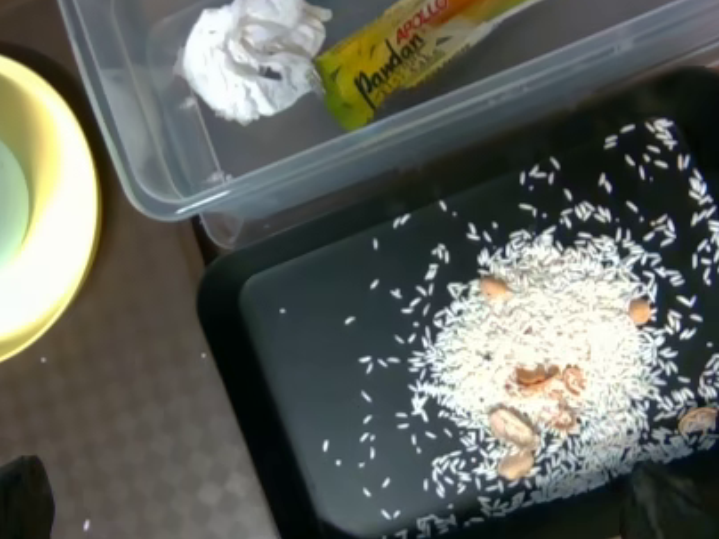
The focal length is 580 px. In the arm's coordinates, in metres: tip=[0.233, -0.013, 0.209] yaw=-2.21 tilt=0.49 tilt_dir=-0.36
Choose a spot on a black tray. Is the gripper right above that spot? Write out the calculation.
Black tray: pixel (298, 461)
Going straight down, the gripper lands at: (389, 379)
Gap right in the picture ≈ -0.050 m
Gap up in the picture ≈ -0.046 m
Picture right, in the arm's axes = (cos(yaw), sin(yaw)) = (cos(-2.21), sin(-2.21)) = (-0.597, -0.803)
Picture up, in the arm's axes = (-sin(yaw), cos(yaw)) = (0.803, -0.597)
Move = gap right * picture right + gap up * picture up = -0.050 * (-0.597, -0.803) + (-0.046) * (0.803, -0.597) = (-0.007, 0.068) m
New position = tip + move = (0.233, -0.013) + (-0.007, 0.068) = (0.226, 0.055) m
Length of the move = sqrt((-0.007)^2 + 0.068^2) = 0.068 m
Lined up (within 0.02 m)? 0.068 >= 0.02, so no
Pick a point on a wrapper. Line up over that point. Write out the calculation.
Wrapper: pixel (433, 45)
Going straight down, the gripper lands at: (389, 379)
Gap right in the picture ≈ 0.023 m
Gap up in the picture ≈ 0.169 m
Picture right, in the arm's axes = (cos(yaw), sin(yaw)) = (cos(-2.21), sin(-2.21)) = (-0.597, -0.803)
Picture up, in the arm's axes = (-sin(yaw), cos(yaw)) = (0.803, -0.597)
Move = gap right * picture right + gap up * picture up = 0.023 * (-0.597, -0.803) + 0.169 * (0.803, -0.597) = (0.122, -0.119) m
New position = tip + move = (0.233, -0.013) + (0.122, -0.119) = (0.355, -0.132) m
Length of the move = sqrt(0.122^2 + (-0.119)^2) = 0.170 m
Lined up before the move (within 0.02 m)? 0.170 >= 0.02, so no
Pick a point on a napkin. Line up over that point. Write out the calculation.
Napkin: pixel (250, 52)
Going straight down, the gripper lands at: (389, 379)
Gap right in the picture ≈ -0.067 m
Gap up in the picture ≈ 0.163 m
Picture right, in the arm's axes = (cos(yaw), sin(yaw)) = (cos(-2.21), sin(-2.21)) = (-0.597, -0.803)
Picture up, in the arm's axes = (-sin(yaw), cos(yaw)) = (0.803, -0.597)
Move = gap right * picture right + gap up * picture up = -0.067 * (-0.597, -0.803) + 0.163 * (0.803, -0.597) = (0.171, -0.044) m
New position = tip + move = (0.233, -0.013) + (0.171, -0.044) = (0.404, -0.057) m
Length of the move = sqrt(0.171^2 + (-0.044)^2) = 0.177 m
Lined up before the move (within 0.02 m)? 0.177 >= 0.02, so no
